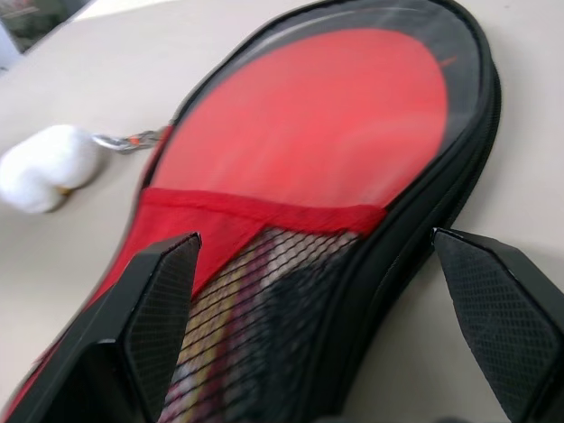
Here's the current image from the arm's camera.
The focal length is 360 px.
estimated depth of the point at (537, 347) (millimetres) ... 63
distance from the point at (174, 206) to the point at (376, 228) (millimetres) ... 98
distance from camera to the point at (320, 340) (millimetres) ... 89
